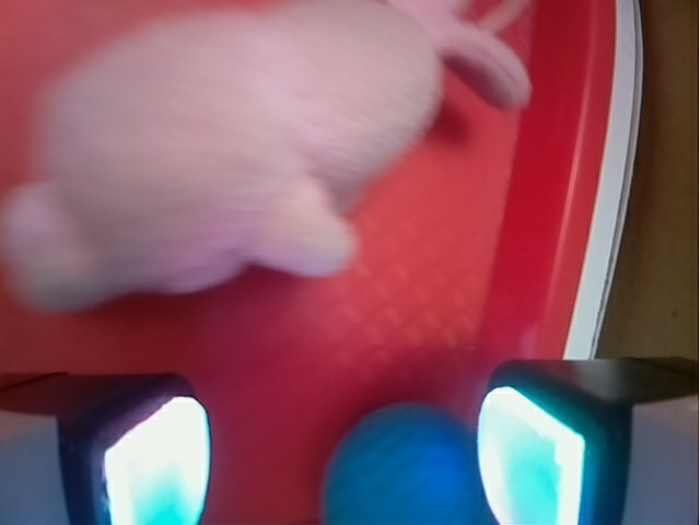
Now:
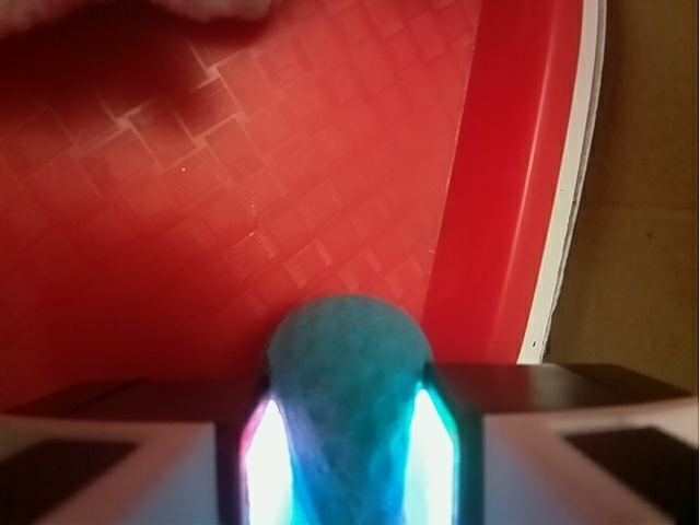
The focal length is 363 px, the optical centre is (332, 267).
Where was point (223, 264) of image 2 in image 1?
[317, 376]
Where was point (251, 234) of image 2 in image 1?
[336, 354]
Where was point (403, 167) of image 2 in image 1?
[447, 290]
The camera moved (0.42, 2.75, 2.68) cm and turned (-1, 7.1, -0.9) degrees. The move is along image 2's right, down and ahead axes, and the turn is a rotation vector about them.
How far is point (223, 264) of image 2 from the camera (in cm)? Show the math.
In image 1: (317, 376)
Lens distortion: small
With the camera's turn undone = (317, 376) rotated by (1, -7.1, 0.9) degrees = (270, 370)
Parallax in y = 370 - 264 = 106 px
Pixels from centre = 370 - 267 = 103 px
Depth = (focal length · move down - pixels from centre · move ahead) / parallax = (363 · 2.75 - 103 · 2.68) / 106 = (998.25 - 276.04) / 106 = 722.21 / 106 = 6.8 cm
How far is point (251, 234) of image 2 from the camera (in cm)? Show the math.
In image 1: (336, 354)
Lens distortion: small
With the camera's turn undone = (336, 354) rotated by (1, -7.1, 0.9) degrees = (290, 348)
Parallax in y = 348 - 234 = 114 px
Pixels from centre = 348 - 267 = 81 px
Depth = (focal length · move down - pixels from centre · move ahead) / parallax = (363 · 2.75 - 81 · 2.68) / 114 = (998.25 - 217.08) / 114 = 781.17 / 114 = 6.9 cm
